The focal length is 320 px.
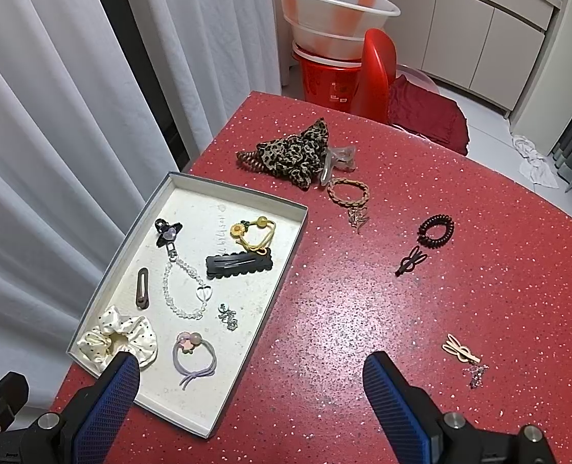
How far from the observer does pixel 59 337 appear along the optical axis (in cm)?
51.7

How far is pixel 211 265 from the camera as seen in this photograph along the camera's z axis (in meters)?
0.374

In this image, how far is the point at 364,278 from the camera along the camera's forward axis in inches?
14.87

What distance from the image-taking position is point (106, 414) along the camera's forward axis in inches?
2.88

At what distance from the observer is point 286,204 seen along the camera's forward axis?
0.401 metres

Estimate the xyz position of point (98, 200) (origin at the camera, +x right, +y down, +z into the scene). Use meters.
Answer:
(-0.347, -0.069, 0.516)

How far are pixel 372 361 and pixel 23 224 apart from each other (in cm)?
48.6

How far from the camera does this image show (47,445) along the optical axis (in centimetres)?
4.8

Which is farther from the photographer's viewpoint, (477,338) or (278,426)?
(477,338)

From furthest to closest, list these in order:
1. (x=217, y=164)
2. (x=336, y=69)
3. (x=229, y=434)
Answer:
1. (x=336, y=69)
2. (x=217, y=164)
3. (x=229, y=434)

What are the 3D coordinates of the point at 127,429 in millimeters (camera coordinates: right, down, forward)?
(-183, 231, 283)

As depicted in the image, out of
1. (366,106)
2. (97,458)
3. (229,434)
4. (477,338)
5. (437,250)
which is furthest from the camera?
(366,106)

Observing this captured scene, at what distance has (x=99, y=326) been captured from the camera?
1.011ft

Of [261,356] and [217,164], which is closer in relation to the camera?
[261,356]

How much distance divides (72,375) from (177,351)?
0.541 ft

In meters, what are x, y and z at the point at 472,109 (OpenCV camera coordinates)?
(1.050, -0.709, 1.445)

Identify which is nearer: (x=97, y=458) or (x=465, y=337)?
(x=97, y=458)

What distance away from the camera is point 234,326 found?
0.344 meters

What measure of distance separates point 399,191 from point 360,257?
130 mm

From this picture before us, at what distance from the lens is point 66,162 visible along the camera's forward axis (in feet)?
1.367

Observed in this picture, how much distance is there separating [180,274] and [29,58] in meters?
0.383

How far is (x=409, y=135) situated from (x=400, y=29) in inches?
49.84

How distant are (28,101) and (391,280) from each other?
0.561 m
